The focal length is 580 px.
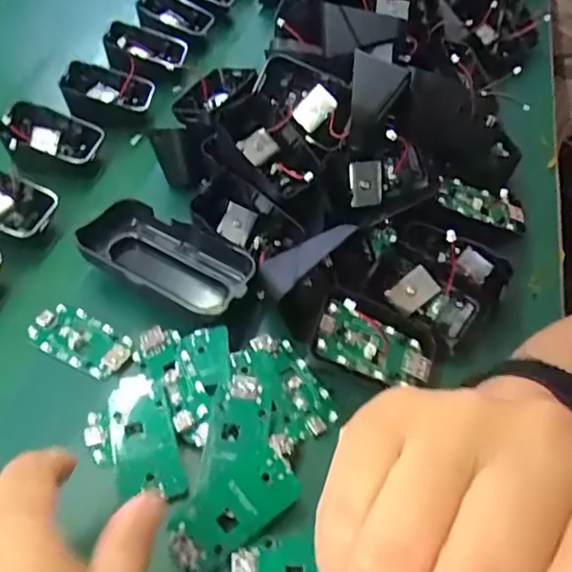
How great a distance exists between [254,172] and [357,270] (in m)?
0.09

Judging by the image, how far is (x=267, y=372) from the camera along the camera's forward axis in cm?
31.6

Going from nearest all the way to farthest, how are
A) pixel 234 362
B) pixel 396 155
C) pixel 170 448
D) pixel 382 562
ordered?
pixel 382 562, pixel 170 448, pixel 234 362, pixel 396 155

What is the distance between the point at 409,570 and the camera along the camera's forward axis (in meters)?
0.11

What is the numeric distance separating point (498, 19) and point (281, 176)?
1.017ft

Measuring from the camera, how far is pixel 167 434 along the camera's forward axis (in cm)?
29.1

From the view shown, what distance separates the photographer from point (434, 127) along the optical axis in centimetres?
38.2

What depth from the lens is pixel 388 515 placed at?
121 mm

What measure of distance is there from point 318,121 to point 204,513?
257mm

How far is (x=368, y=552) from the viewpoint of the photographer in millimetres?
116

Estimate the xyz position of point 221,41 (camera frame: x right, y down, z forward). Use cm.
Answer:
(-6.6, -25.2, 59.7)

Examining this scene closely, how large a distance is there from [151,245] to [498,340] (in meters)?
0.22

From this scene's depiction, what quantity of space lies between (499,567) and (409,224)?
27.1cm

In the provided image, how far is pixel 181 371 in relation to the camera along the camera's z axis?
0.31 metres

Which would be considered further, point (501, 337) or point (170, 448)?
point (501, 337)

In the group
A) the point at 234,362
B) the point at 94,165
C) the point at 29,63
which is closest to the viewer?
the point at 234,362

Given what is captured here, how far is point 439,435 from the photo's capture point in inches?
5.23

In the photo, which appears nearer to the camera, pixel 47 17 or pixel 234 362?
pixel 234 362

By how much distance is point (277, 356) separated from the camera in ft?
1.07

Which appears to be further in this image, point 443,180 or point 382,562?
point 443,180

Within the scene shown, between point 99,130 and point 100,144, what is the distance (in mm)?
11

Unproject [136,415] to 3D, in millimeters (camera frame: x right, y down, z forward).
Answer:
(-76, 66, 295)

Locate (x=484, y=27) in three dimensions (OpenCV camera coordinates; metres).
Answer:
(0.184, -0.240, 0.536)
